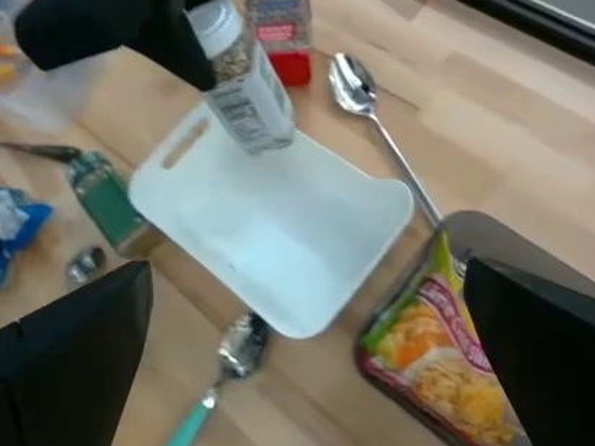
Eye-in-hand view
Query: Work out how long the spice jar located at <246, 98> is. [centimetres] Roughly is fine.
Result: 11 centimetres.
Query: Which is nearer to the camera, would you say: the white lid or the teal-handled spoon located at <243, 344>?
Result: The white lid.
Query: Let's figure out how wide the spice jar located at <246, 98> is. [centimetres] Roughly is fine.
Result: 5 centimetres.
